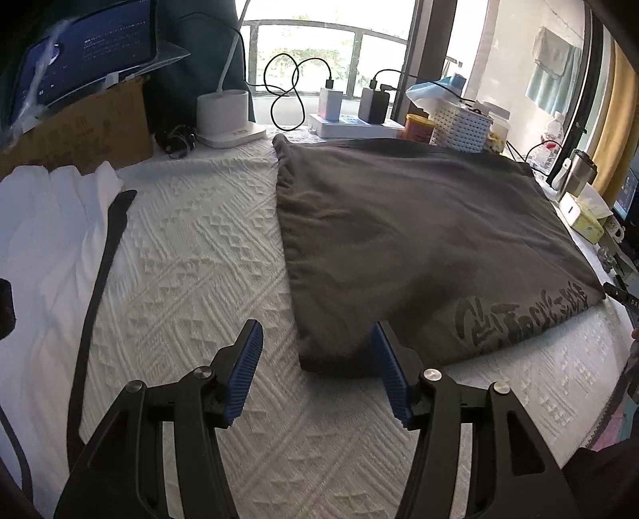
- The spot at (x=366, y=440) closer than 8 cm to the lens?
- No.
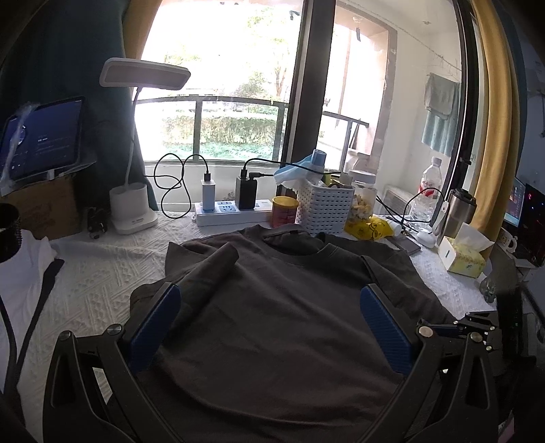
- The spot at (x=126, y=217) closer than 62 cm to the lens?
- Yes.
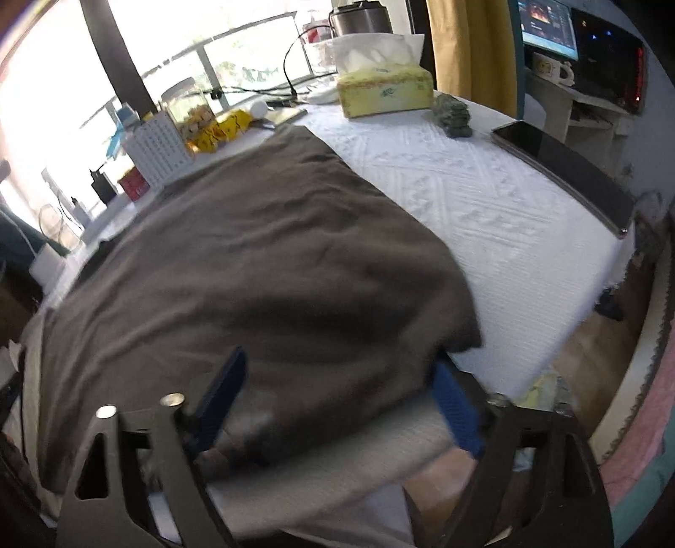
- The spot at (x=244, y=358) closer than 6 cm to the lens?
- No.
